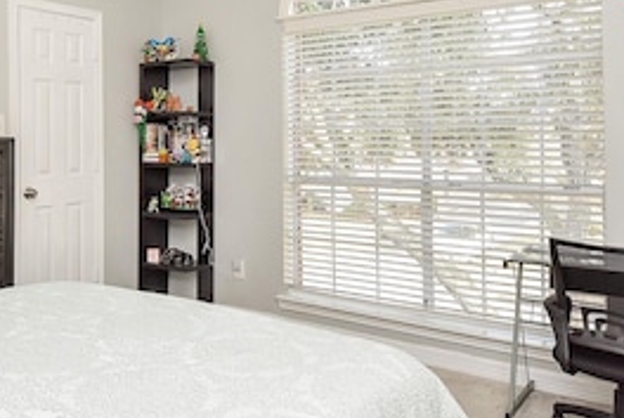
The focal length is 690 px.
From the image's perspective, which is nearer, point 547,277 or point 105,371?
point 105,371

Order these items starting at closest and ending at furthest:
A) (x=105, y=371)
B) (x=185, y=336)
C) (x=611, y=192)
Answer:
(x=105, y=371)
(x=185, y=336)
(x=611, y=192)

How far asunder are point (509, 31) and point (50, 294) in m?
2.68

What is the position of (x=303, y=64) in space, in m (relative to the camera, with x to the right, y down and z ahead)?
(-0.08, -0.93, 4.36)

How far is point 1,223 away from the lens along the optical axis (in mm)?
3267

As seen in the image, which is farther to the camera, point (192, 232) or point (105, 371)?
point (192, 232)

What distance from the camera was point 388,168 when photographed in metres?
4.16

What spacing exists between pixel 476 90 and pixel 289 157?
1.21 metres

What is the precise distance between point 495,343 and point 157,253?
2.18 meters

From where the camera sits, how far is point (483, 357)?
3999 mm

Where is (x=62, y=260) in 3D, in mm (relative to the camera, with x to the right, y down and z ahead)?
(-1563, 321, 4131)

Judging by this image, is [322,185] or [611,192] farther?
[322,185]

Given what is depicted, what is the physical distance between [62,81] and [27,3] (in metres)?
0.53

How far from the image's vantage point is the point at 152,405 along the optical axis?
4.96ft

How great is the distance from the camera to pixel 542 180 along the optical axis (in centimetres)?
377

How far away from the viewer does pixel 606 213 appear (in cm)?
366

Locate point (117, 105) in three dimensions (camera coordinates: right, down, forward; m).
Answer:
(-1.33, -0.70, 4.44)

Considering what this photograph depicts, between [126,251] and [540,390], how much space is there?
2565mm

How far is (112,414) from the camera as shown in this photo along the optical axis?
1447 millimetres

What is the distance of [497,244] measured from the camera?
154 inches

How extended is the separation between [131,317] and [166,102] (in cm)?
265

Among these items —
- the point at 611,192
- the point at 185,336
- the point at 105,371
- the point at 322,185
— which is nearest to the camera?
the point at 105,371

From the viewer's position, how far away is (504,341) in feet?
12.8
